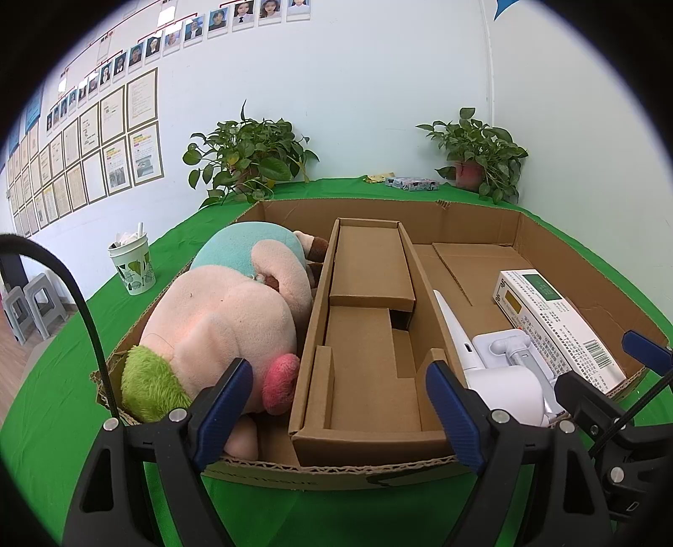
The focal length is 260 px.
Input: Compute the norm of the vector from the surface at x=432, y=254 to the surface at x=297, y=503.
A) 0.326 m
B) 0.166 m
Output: A) 0.326 m
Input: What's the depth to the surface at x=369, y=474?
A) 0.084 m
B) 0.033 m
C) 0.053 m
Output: A) 0.084 m
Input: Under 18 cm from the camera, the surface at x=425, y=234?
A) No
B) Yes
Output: A) No
